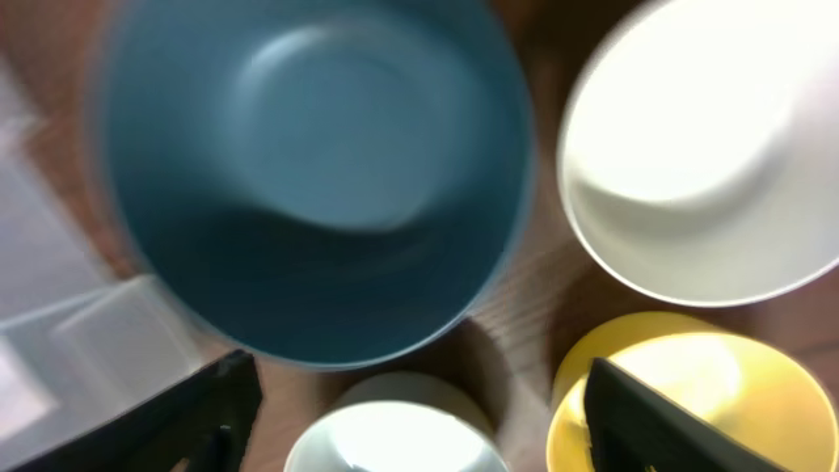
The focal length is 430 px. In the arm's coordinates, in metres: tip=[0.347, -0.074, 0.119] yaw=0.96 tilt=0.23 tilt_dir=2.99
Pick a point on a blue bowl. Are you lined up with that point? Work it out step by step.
Blue bowl: at (312, 123)
Where the gripper would land: (441, 255)
Gap right in the image ≈ -0.066 m
Gap up in the image ≈ 0.061 m
Image right, in the arm's axes = (cos(yaw), sin(yaw)) = (cos(0.96), sin(0.96)) = (0.574, 0.819)
Image up, in the arm's axes = (-sin(yaw), cos(yaw)) = (-0.819, 0.574)
Move = gap right × image right + gap up × image up = -0.066 × (0.574, 0.819) + 0.061 × (-0.819, 0.574) = (-0.088, -0.019) m
New position = tip + move = (0.347, -0.074) + (-0.088, -0.019) = (0.259, -0.093) m
Length of the move = √((-0.088)² + (-0.019)²) = 0.090 m
Lined up (within 0.02 m)? 0.090 ≥ 0.02, so no
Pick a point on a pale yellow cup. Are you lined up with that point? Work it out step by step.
Pale yellow cup: at (729, 378)
Where the gripper would land: (441, 255)
Gap right in the image ≈ 0.150 m
Gap up in the image ≈ -0.066 m
Image right, in the arm's axes = (cos(yaw), sin(yaw)) = (cos(0.96), sin(0.96)) = (0.574, 0.819)
Image up, in the arm's axes = (-sin(yaw), cos(yaw)) = (-0.819, 0.574)
Move = gap right × image right + gap up × image up = 0.150 × (0.574, 0.819) + (-0.066) × (-0.819, 0.574) = (0.140, 0.085) m
New position = tip + move = (0.347, -0.074) + (0.140, 0.085) = (0.487, 0.011) m
Length of the move = √(0.140² + 0.085²) = 0.164 m
Lined up (within 0.02 m)? 0.164 ≥ 0.02, so no
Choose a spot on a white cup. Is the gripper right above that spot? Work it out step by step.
White cup: at (698, 155)
Where the gripper would land: (441, 255)
Gap right in the image ≈ 0.117 m
Gap up in the image ≈ 0.048 m
Image right, in the arm's axes = (cos(yaw), sin(yaw)) = (cos(0.96), sin(0.96)) = (0.574, 0.819)
Image up, in the arm's axes = (-sin(yaw), cos(yaw)) = (-0.819, 0.574)
Move = gap right × image right + gap up × image up = 0.117 × (0.574, 0.819) + 0.048 × (-0.819, 0.574) = (0.028, 0.123) m
New position = tip + move = (0.347, -0.074) + (0.028, 0.123) = (0.375, 0.049) m
Length of the move = √(0.028² + 0.123²) = 0.126 m
Lined up (within 0.02 m)? 0.126 ≥ 0.02, so no
